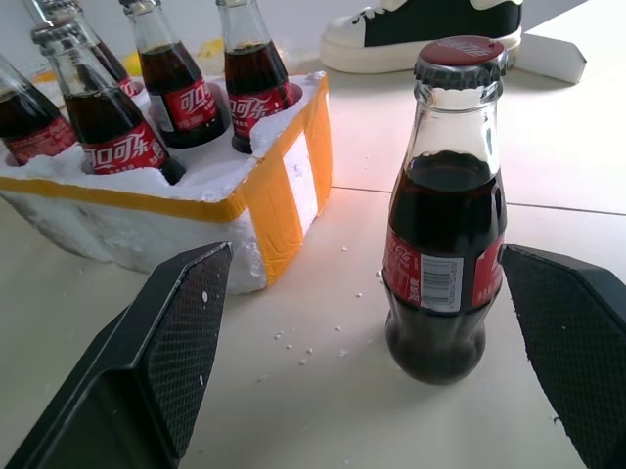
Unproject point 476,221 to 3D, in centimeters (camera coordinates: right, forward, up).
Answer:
(6.5, 14.9, 0.4)

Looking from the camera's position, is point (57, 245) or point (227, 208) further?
point (57, 245)

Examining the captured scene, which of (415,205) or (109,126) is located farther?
(109,126)

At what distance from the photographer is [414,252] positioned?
0.162 m

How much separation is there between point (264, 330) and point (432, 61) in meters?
0.193

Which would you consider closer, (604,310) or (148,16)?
(604,310)

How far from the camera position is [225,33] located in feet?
0.852

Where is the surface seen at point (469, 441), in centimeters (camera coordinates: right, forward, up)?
(8.1, 19.3, -10.5)

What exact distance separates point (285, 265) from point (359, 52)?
351 mm

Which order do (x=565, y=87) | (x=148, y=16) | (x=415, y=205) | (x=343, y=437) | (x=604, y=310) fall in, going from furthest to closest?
(x=565, y=87) → (x=148, y=16) → (x=343, y=437) → (x=415, y=205) → (x=604, y=310)

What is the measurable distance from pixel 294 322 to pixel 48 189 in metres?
0.190

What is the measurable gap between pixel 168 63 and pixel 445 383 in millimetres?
294

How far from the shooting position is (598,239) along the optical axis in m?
0.267

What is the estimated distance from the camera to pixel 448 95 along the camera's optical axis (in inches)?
5.24

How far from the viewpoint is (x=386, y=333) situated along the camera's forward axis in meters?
0.242

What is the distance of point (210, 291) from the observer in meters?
0.085

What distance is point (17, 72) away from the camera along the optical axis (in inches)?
11.30

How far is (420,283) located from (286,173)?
5.16 inches

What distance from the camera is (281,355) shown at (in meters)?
0.246

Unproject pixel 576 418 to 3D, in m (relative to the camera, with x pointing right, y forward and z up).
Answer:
(0.050, 0.071, -0.034)

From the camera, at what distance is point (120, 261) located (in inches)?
11.90

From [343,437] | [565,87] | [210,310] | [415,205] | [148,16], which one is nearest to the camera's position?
[210,310]
